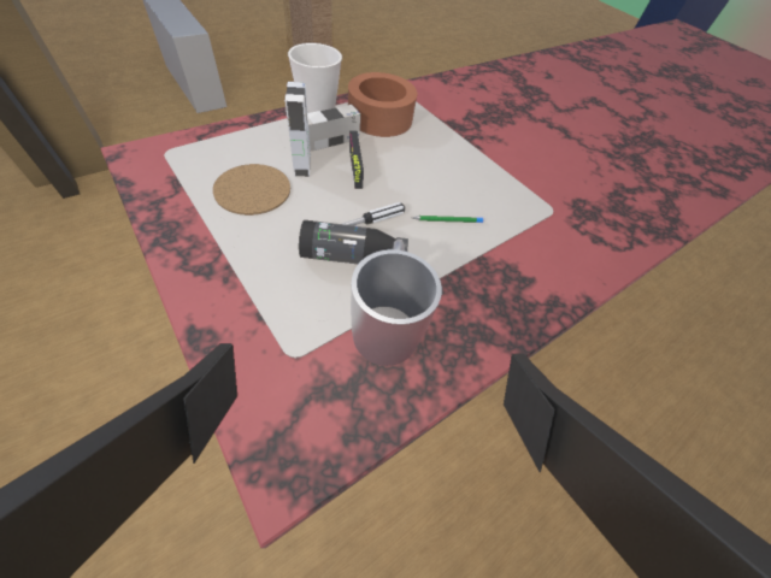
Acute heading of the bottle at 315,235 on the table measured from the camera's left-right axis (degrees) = 4
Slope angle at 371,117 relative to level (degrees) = 90
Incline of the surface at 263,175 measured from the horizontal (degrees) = 0
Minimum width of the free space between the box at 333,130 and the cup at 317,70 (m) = 0.032
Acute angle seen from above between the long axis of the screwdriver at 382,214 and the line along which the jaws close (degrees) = 30
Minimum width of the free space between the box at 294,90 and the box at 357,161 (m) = 0.058
